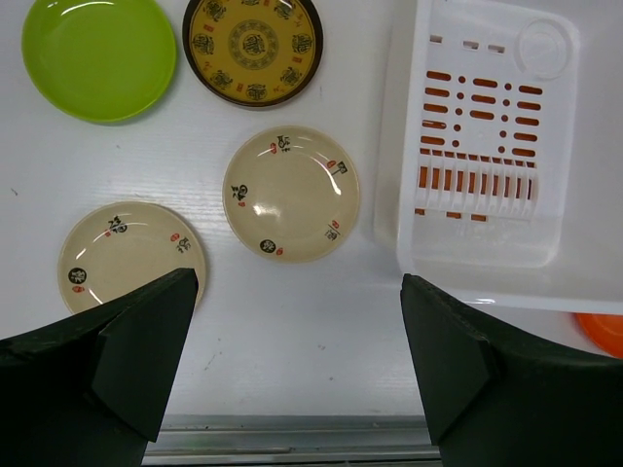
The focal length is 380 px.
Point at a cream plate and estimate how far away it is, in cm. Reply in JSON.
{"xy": [291, 192], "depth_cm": 43.3}
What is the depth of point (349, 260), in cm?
44.8
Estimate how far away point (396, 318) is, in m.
0.459
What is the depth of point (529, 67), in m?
0.442
